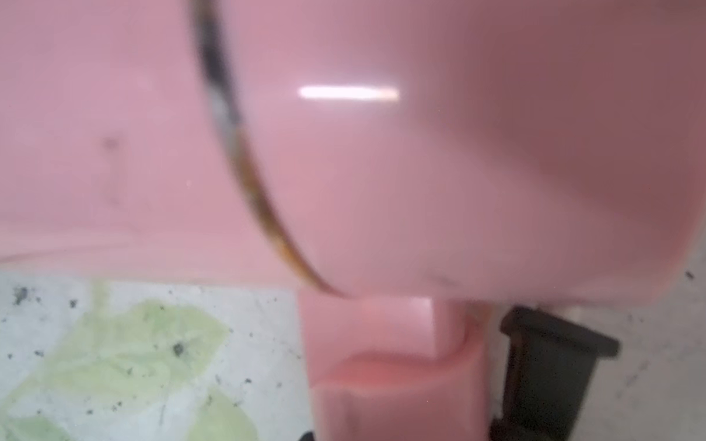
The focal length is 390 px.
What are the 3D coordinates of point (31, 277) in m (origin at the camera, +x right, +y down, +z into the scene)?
(-0.093, 0.016, 0.134)

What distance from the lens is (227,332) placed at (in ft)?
0.40

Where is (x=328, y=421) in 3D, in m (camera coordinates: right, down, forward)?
(-0.004, 0.033, 0.070)

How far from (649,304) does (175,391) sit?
136 mm

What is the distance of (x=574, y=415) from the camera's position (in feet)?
0.26

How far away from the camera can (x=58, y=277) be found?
0.435ft

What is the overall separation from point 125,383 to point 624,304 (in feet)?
0.47

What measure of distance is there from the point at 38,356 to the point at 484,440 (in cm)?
13.5

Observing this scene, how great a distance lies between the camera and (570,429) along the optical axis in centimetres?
7.8

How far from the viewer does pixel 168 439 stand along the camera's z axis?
12.7 centimetres

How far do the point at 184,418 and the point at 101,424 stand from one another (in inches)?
1.04

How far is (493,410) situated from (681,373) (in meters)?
0.05

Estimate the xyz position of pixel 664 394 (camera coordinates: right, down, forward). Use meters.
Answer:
(0.083, 0.044, 0.092)

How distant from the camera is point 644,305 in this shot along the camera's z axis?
0.09m

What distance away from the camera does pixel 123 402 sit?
13.0cm

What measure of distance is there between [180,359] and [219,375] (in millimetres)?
12

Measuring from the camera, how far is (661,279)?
83 mm

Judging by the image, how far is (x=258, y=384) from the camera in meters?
0.12
